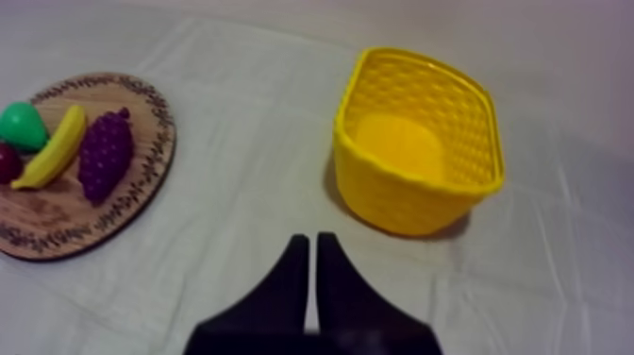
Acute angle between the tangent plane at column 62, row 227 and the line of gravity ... 81°
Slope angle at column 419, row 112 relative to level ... 76°
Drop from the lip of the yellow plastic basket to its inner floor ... 10.6 centimeters
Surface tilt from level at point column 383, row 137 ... 4°
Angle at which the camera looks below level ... 51°
